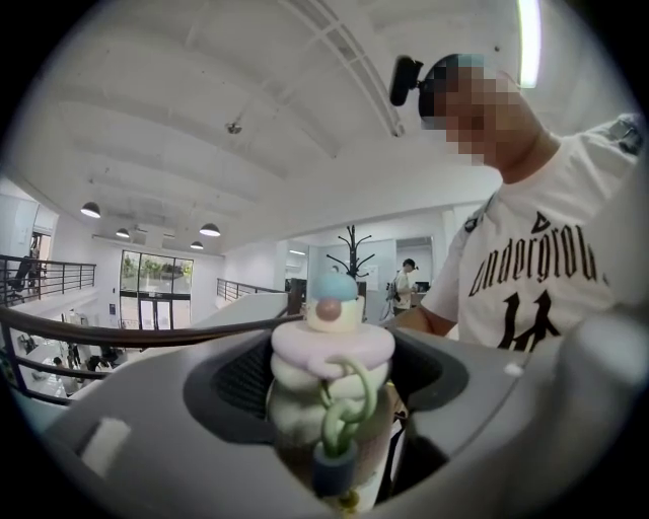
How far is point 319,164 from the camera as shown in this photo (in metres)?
2.807

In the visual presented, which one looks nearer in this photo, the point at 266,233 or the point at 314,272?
the point at 266,233

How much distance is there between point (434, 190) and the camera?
157.2cm

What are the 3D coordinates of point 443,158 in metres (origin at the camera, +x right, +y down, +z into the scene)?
(1.513, -1.326, 1.502)

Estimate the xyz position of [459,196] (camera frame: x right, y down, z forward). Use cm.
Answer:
(153.3, -73.9, 137.9)

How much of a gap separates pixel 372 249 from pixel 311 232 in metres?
1.949

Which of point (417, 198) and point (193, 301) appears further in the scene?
point (193, 301)

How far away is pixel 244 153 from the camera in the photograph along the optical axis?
8.309 feet

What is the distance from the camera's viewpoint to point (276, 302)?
2716mm

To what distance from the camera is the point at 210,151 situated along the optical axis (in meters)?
2.250

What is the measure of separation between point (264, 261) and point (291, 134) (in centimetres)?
318.8

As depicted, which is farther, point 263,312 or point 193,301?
point 193,301

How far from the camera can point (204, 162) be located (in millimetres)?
2505

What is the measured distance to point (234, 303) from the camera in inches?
81.82

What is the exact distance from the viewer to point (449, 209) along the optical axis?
1.556 meters

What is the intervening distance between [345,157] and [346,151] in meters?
0.136

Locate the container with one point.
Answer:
(329, 369)

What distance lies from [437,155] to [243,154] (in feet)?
11.240
